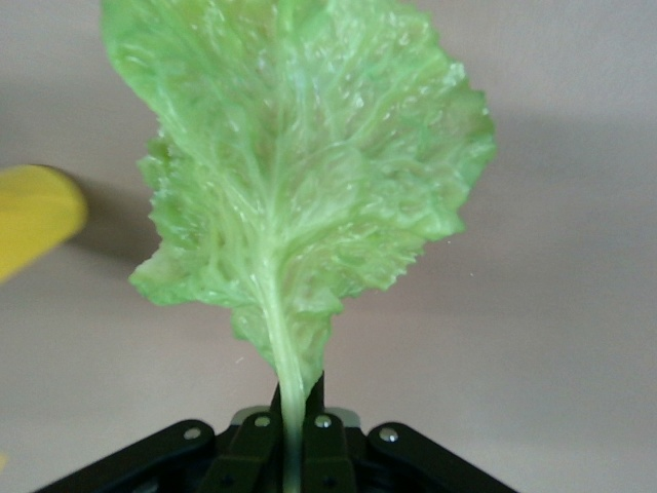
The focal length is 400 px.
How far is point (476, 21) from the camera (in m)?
0.20
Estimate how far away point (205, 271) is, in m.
0.12
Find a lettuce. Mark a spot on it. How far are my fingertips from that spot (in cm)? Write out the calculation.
Where the fingertips would meet: at (304, 393), depth ~ 16.4 cm
Lettuce: at (322, 146), depth ~ 10.8 cm
Forward = object depth - fingertip depth = 10.8 - 16.4 = -5.6 cm
Right of the fingertips ~ 0.9 cm
Down from the fingertips ~ -8.7 cm
Distance = sqrt(forward**2 + right**2 + down**2) = sqrt((-5.6)**2 + 0.9**2 + (-8.7)**2) = 10.4 cm
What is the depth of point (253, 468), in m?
0.09
